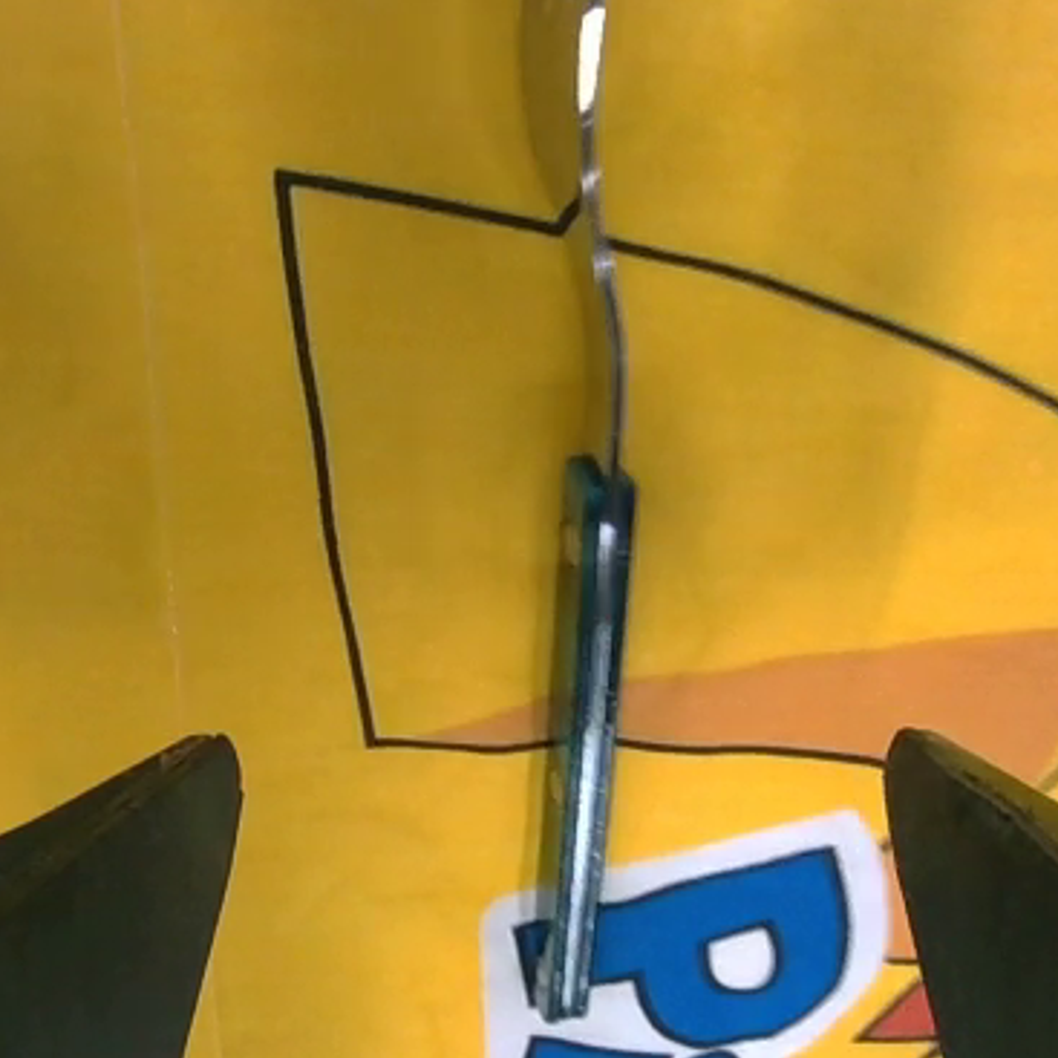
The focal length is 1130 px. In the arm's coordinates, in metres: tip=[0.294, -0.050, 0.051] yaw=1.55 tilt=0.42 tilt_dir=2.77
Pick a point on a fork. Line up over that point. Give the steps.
Fork: at (595, 658)
Spot straight below the gripper: (527, 633)
Gap right in the picture ≈ 0.009 m
Gap up in the picture ≈ -0.001 m
Picture right, in the arm's axes = (cos(yaw), sin(yaw)) = (cos(1.55), sin(1.55)) = (0.021, 1.000)
Picture up, in the arm's axes = (-sin(yaw), cos(yaw)) = (-1.000, 0.021)
Move = gap right × picture right + gap up × picture up = 0.009 × (0.021, 1.000) + (-0.001) × (-1.000, 0.021) = (0.001, 0.009) m
Goal = tip + move = (0.294, -0.050) + (0.001, 0.009) = (0.295, -0.041) m
Length of the move = √(0.001² + 0.009²) = 0.009 m
Already lined up (within 0.02 m)? 0.009 < 0.02, so yes
